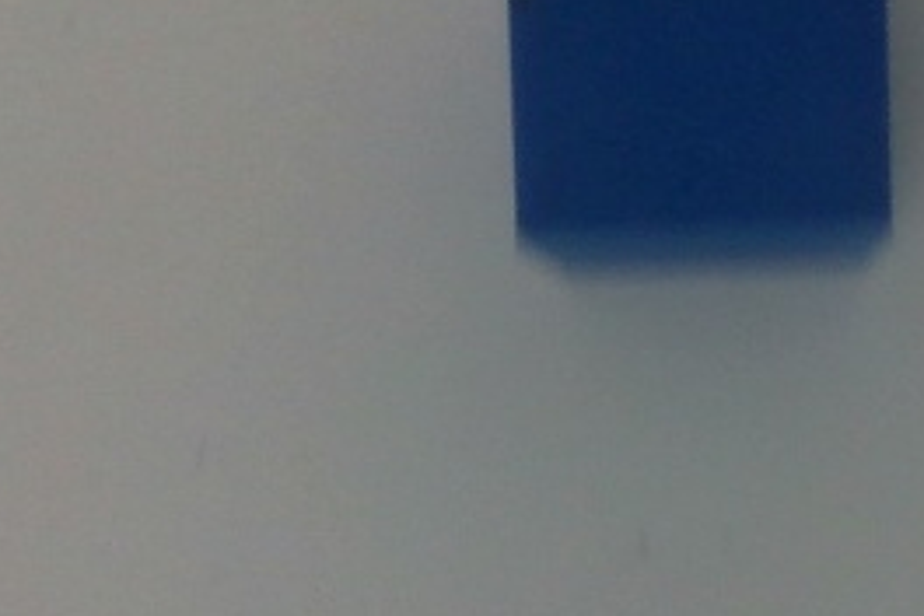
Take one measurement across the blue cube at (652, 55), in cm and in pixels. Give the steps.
Real size ≈ 5.0 cm
Edges: (512, 59), (886, 50)
Size in pixels = √((886 − 512)² + (59 − 50)²) = 374 px
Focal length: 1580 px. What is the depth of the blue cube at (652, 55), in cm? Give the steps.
Distance from the camera = focal length × real size ÷ size in pixels = 1580 × 5.0 ÷ 374 = 21.1 cm
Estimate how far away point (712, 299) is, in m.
0.26
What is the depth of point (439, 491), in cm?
26.6
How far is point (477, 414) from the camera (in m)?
0.27
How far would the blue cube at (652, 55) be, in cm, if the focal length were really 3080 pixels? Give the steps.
Distance from the camera = focal length × real size ÷ size in pixels = 3080 × 5.0 ÷ 374 = 41.2 cm
